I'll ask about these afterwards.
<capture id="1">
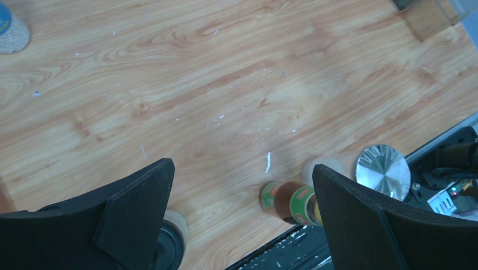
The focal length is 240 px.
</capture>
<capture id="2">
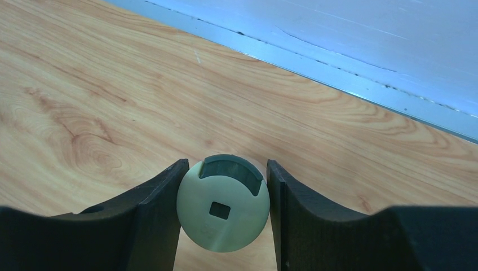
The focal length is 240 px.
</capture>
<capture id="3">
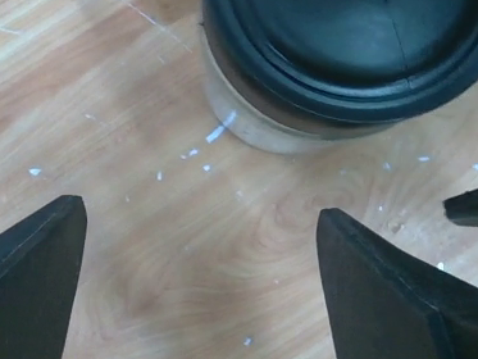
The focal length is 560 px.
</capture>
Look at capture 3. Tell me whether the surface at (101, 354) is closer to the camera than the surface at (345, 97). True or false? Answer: False.
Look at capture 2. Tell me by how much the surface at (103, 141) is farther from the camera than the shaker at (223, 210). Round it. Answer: Approximately 5 inches.
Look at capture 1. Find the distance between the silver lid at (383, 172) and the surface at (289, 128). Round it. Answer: Approximately 7 inches.
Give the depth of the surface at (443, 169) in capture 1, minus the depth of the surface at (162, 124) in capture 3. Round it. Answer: 9 inches.
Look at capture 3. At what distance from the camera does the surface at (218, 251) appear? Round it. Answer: Approximately 8 inches.
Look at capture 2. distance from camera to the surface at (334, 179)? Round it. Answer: Approximately 9 inches.
